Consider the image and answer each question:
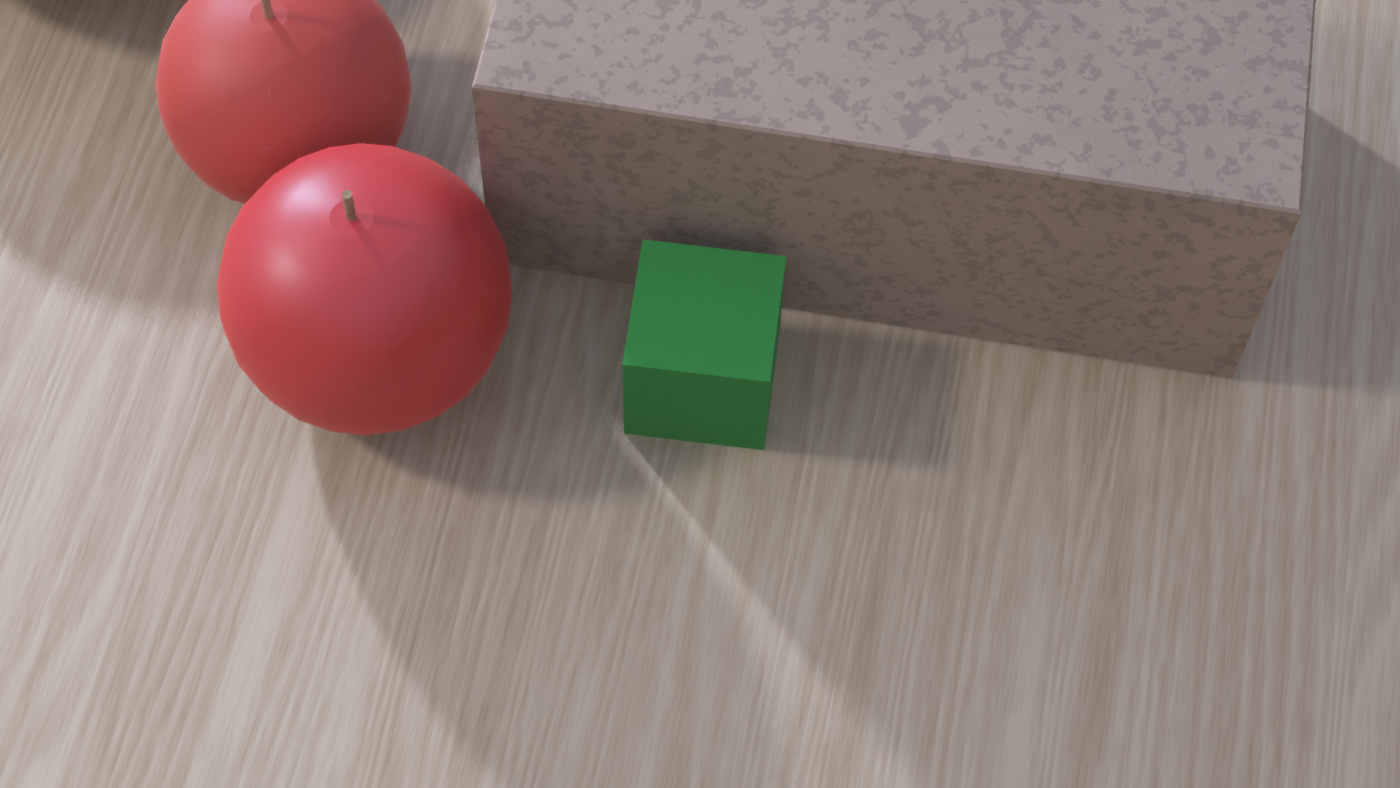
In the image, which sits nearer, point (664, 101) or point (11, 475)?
point (664, 101)

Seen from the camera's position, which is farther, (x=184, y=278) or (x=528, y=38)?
(x=184, y=278)

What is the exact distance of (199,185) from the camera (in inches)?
27.63

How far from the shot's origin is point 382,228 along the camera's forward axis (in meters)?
0.614

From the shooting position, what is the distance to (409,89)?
68.1 cm

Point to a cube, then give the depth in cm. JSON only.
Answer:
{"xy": [702, 344], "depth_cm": 63.6}

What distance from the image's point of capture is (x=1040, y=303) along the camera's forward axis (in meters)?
0.659

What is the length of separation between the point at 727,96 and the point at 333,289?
10.8cm

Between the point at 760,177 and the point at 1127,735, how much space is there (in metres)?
0.168

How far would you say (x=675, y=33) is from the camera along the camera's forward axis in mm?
626

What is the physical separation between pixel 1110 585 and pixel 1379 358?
0.104 meters

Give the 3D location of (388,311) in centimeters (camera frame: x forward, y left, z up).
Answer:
(61.1, 7.6, 2.0)

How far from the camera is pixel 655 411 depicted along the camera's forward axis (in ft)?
2.141

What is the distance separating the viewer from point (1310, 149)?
71.3 cm

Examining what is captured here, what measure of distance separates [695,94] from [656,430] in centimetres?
9.6

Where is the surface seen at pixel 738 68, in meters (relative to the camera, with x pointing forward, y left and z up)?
(0.621, -0.010, 0.081)

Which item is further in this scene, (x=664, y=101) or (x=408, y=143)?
(x=408, y=143)

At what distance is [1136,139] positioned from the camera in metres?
0.612
